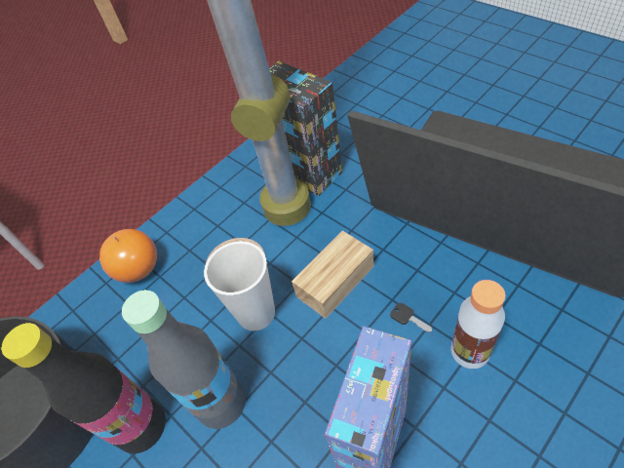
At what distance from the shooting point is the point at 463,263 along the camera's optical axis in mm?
641

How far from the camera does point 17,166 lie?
2075mm

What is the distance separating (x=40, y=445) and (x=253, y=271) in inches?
11.16

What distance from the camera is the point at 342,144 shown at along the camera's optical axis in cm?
80.3

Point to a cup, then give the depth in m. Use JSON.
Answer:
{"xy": [239, 275], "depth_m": 0.608}

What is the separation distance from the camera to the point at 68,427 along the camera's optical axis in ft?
1.717

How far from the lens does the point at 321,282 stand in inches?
23.81

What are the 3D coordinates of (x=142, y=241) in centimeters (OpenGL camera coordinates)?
(-22.6, -1.0, -65.8)

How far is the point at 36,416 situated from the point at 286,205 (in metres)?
0.404

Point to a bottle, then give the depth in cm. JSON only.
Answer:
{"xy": [185, 362], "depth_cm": 43.3}

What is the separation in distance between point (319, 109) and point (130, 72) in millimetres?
2070

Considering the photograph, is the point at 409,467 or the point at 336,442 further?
the point at 409,467

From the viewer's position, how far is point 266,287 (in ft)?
1.842

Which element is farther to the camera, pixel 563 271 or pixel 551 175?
pixel 563 271

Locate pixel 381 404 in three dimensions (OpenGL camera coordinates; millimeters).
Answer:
(52, -128, -369)

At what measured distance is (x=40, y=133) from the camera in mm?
2194

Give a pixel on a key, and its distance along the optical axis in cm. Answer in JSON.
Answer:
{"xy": [408, 316], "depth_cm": 60.2}

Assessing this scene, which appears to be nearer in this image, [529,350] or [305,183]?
[529,350]

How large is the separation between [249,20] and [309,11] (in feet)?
7.367

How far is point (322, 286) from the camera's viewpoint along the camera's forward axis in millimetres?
601
